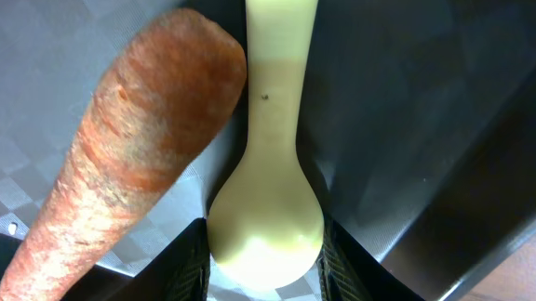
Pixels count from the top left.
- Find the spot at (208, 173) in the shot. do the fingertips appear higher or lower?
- Lower
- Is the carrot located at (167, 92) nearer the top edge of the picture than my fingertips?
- Yep
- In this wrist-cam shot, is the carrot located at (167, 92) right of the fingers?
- Nope
